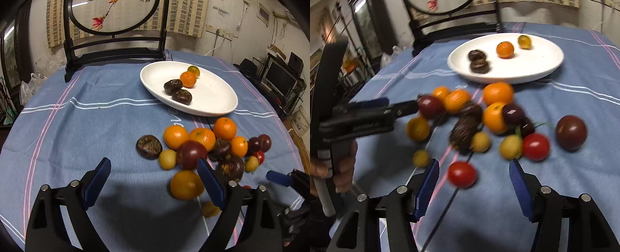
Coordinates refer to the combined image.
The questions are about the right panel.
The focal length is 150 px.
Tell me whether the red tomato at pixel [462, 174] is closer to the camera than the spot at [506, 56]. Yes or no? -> yes
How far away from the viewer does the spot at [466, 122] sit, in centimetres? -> around 16.7 centimetres
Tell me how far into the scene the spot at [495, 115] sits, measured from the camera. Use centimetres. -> around 16.5 centimetres
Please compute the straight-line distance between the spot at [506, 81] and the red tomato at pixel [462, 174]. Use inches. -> around 6.0 inches
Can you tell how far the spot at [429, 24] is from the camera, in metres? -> around 0.457 metres
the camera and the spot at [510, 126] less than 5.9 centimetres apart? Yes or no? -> no
